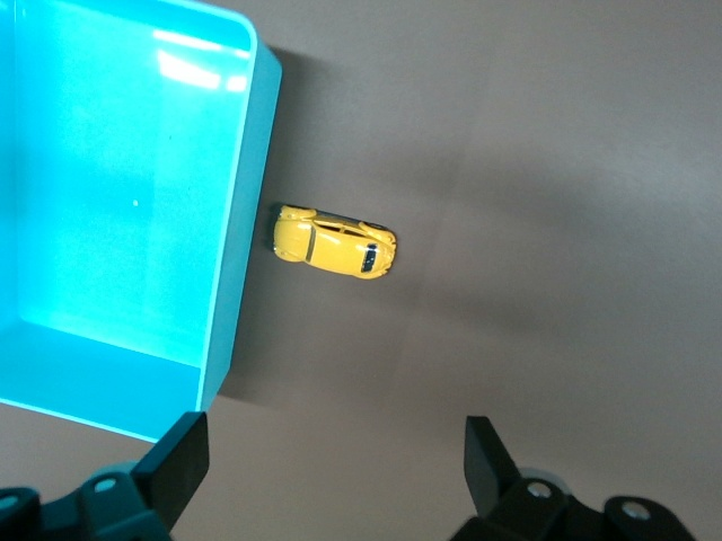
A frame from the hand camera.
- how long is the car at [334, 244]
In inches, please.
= 4.3
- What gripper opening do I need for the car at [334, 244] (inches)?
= 2.0
